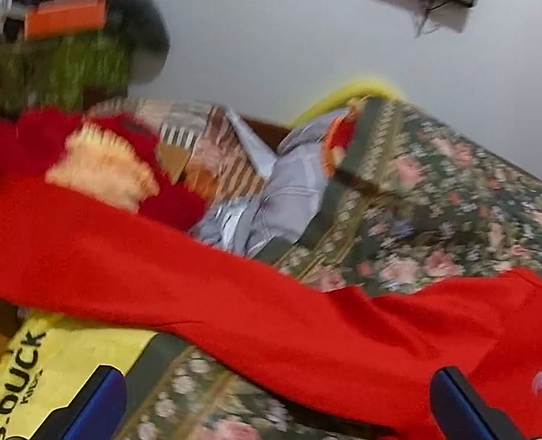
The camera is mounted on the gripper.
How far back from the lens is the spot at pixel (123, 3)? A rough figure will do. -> ~103 centimeters.
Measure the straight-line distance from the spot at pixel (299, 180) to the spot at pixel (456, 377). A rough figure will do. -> ~40 centimeters.
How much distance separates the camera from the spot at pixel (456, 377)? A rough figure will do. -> ~9 centimeters.
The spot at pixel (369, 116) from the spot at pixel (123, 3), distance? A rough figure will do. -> ~102 centimeters.
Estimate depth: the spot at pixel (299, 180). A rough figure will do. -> ~48 centimeters.
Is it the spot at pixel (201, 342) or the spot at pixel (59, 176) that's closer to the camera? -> The spot at pixel (201, 342).
